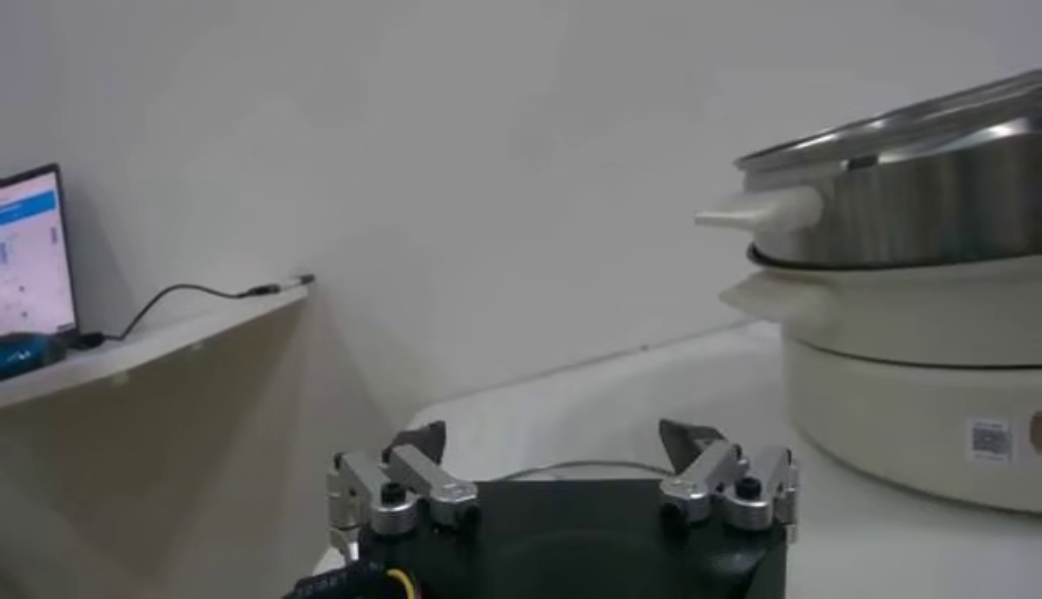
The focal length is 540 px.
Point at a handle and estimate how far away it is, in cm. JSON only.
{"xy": [779, 210], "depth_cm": 31.4}
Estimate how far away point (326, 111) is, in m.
0.700
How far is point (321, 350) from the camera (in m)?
0.774
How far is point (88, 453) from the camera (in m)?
0.851
